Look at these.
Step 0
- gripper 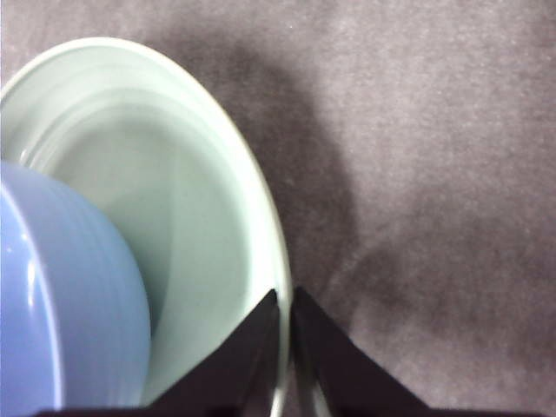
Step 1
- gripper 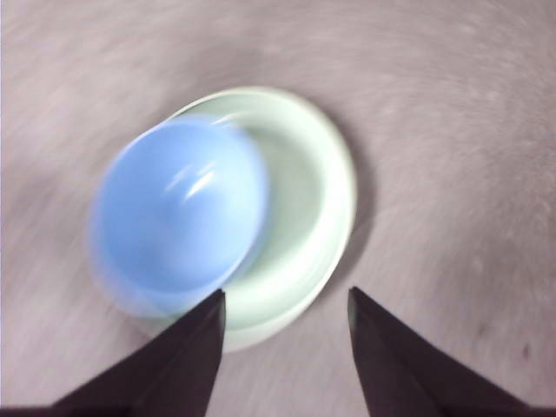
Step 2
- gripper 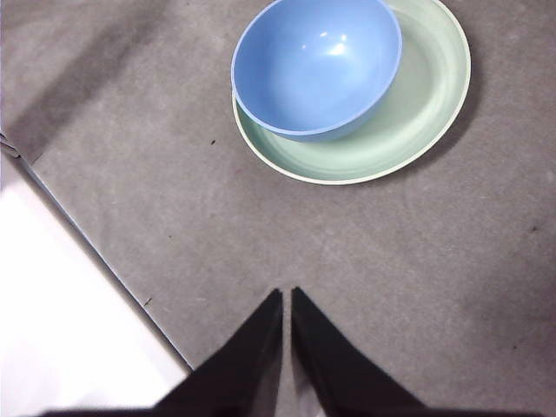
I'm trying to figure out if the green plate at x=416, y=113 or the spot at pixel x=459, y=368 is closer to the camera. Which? spot at pixel x=459, y=368
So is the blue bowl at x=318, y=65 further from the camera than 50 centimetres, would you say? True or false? false
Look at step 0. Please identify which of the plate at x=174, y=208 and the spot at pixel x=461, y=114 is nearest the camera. spot at pixel x=461, y=114
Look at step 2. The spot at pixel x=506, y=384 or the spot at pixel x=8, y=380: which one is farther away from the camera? spot at pixel x=8, y=380
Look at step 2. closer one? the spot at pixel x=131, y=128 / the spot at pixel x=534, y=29 spot at pixel x=534, y=29
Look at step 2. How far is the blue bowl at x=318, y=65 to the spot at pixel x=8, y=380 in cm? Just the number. 40.2
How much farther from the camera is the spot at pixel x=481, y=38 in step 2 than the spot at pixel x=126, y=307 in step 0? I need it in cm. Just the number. 21.2
